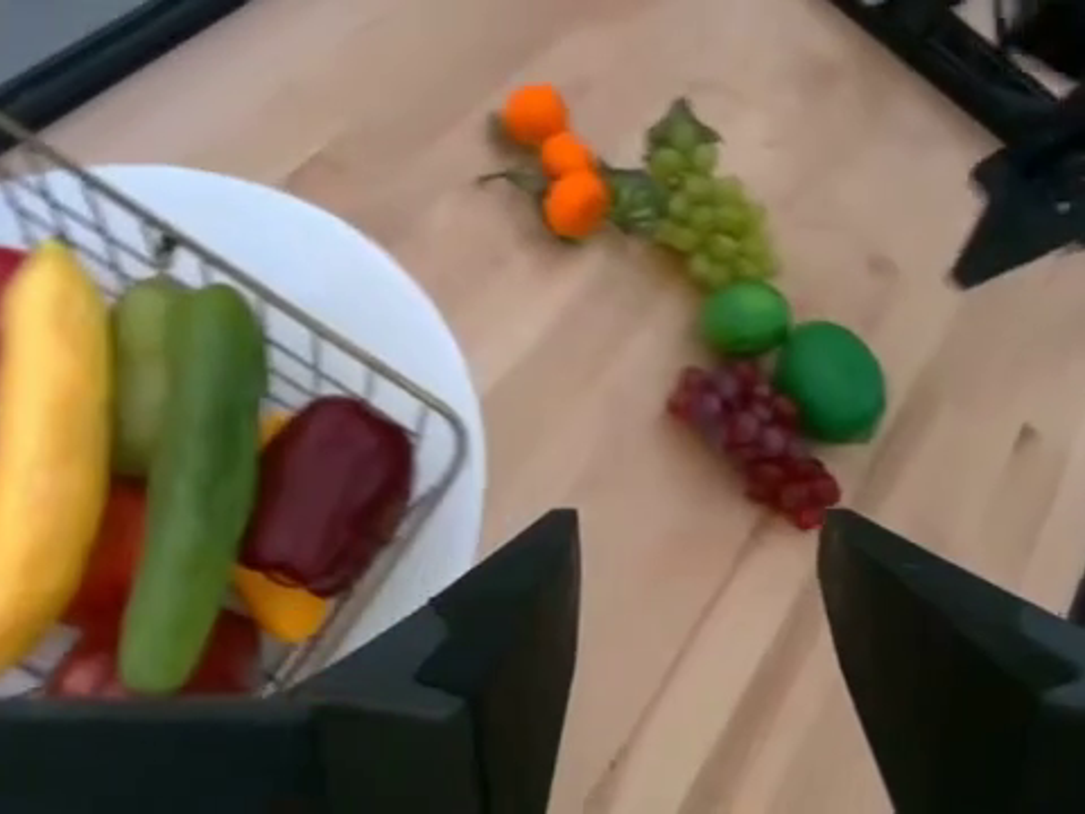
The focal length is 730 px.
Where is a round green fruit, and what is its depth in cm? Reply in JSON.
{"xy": [747, 308], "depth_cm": 47.5}
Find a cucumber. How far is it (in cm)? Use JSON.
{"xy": [204, 466], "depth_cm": 27.9}
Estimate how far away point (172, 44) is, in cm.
46.4
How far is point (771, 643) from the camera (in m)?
0.46
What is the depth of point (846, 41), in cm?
65.3
